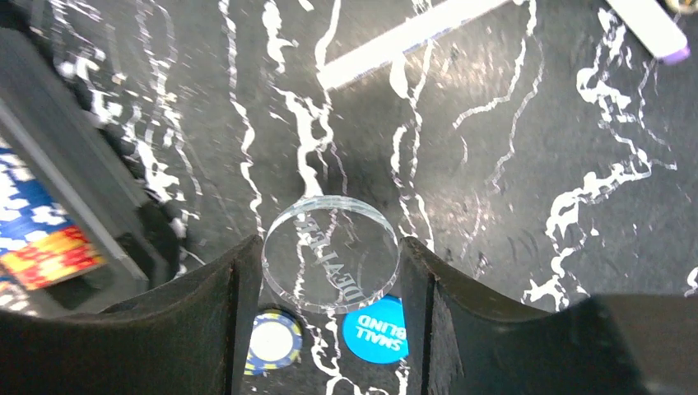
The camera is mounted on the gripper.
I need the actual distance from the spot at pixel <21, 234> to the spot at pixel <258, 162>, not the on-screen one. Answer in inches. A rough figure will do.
5 inches
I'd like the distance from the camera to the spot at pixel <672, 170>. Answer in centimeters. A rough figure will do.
20 centimeters
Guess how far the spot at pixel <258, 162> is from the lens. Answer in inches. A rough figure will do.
8 inches
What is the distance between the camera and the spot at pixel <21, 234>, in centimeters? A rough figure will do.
17 centimeters
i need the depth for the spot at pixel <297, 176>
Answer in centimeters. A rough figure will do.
22 centimeters
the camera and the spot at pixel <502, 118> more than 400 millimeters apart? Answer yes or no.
no
